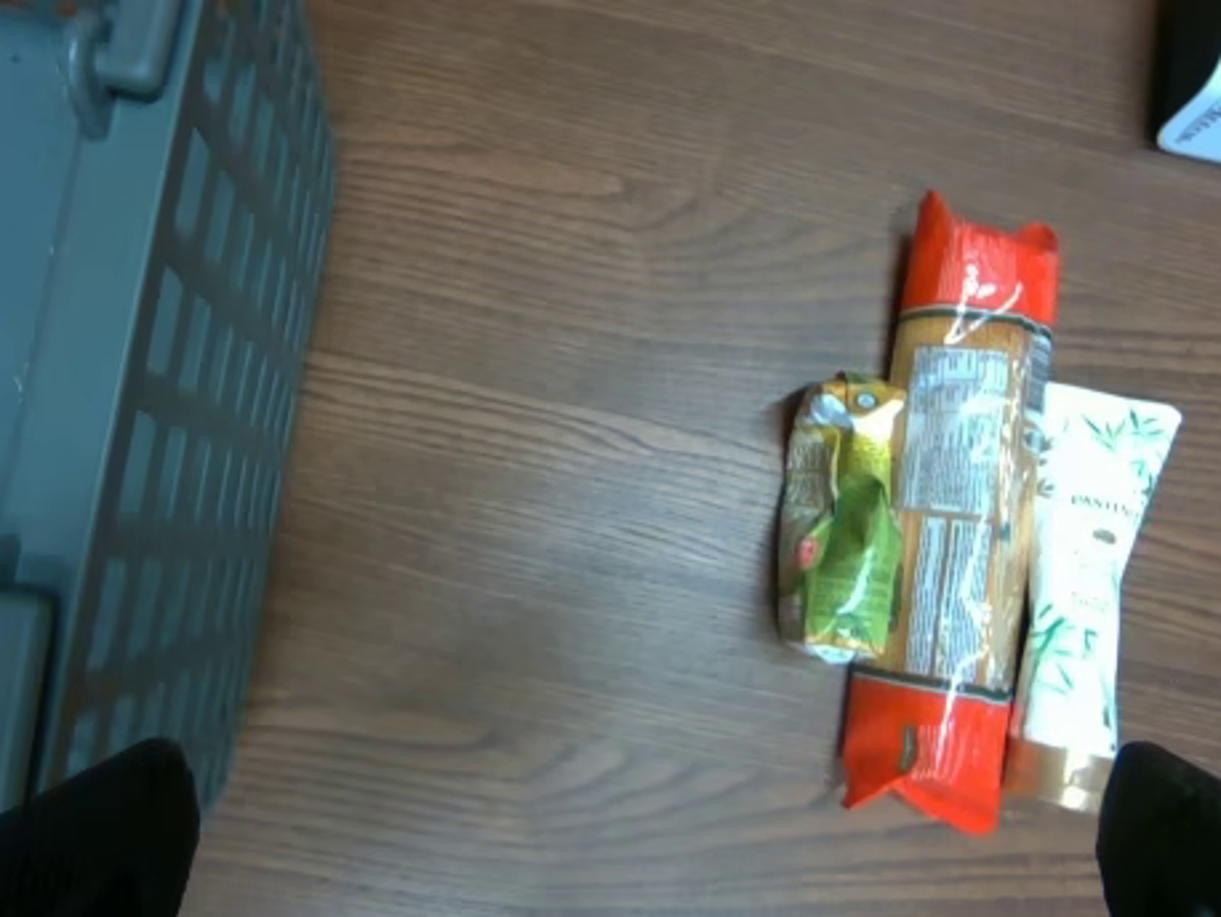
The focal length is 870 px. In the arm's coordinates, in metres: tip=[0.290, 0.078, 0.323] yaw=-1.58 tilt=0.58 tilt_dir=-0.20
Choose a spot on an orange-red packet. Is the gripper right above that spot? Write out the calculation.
Orange-red packet: pixel (971, 347)
Where the gripper would land: (548, 625)
Gap right in the image ≈ 0.201 m
Gap up in the image ≈ 0.135 m
Image right, in the arm's axes = (cos(yaw), sin(yaw)) = (cos(-1.58), sin(-1.58)) = (-0.009, -1.000)
Image up, in the arm's axes = (-sin(yaw), cos(yaw)) = (1.000, -0.009)
Move = gap right · image right + gap up · image up = 0.201 · (-0.009, -1.000) + 0.135 · (1.000, -0.009) = (0.133, -0.202) m
New position = tip + move = (0.290, 0.078) + (0.133, -0.202) = (0.423, -0.124) m
Length of the move = √(0.133² + (-0.202)²) = 0.242 m
Lined up (within 0.02 m)? 0.242 ≥ 0.02, so no
